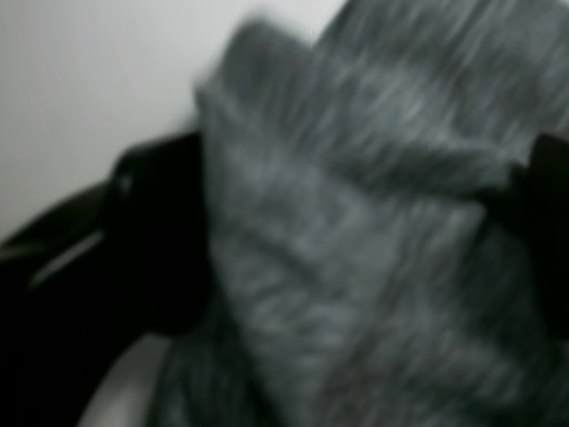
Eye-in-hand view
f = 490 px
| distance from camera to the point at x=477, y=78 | 10.7cm |
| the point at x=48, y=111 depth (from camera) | 13.7cm |
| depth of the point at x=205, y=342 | 10.1cm |
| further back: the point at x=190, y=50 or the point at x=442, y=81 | the point at x=190, y=50 |
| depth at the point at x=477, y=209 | 10.1cm |
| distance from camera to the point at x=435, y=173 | 10.0cm |
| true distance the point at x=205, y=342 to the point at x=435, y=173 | 5.7cm |
